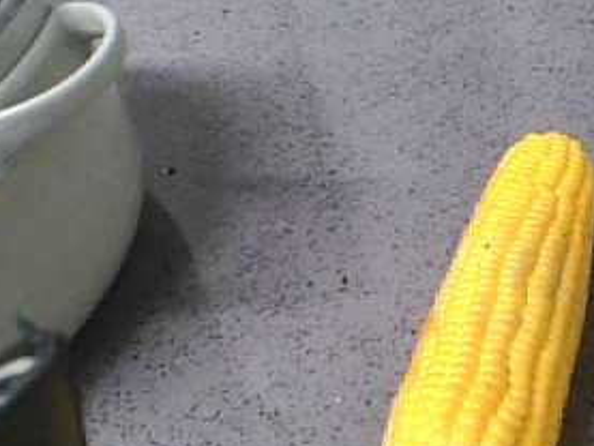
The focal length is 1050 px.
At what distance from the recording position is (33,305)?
1.268 feet

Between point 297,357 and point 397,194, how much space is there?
0.299 ft

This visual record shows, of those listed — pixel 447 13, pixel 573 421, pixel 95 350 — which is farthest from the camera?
pixel 447 13

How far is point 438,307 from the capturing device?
338 mm

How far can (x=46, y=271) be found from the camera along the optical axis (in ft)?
1.272

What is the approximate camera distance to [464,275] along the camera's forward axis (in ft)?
1.117

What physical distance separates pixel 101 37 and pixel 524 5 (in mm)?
247

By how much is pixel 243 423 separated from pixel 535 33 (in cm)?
25.0

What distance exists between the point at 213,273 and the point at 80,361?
0.199 ft

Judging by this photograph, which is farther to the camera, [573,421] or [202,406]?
[202,406]

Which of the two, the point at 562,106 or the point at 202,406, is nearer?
the point at 202,406

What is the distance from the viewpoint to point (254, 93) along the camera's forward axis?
0.537 metres

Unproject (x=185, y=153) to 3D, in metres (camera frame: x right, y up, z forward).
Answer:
(-0.053, 0.034, 0.513)

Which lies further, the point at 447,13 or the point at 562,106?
the point at 447,13

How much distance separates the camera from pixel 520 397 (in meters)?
0.303

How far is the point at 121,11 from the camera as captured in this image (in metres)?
0.637

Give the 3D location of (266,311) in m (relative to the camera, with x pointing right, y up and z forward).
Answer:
(-0.011, -0.034, 0.418)

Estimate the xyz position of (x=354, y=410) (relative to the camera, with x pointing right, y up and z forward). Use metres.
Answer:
(0.020, -0.064, 0.372)

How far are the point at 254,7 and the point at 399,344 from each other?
280 mm

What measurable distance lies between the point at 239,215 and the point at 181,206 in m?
0.031

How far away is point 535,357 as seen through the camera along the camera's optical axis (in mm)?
314

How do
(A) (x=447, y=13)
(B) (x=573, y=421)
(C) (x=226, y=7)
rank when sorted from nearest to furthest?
(B) (x=573, y=421)
(A) (x=447, y=13)
(C) (x=226, y=7)

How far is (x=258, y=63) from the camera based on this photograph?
55.8 centimetres
